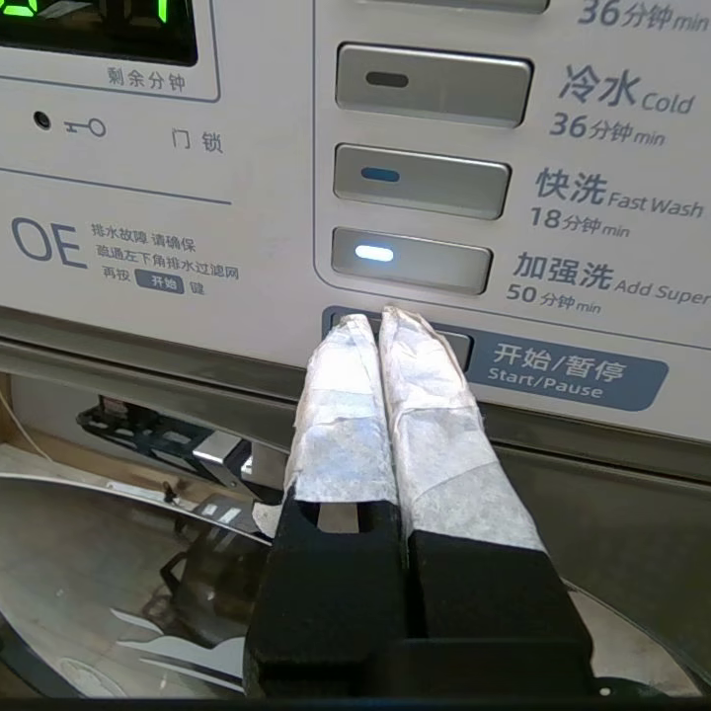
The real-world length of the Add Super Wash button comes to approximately 3 cm.
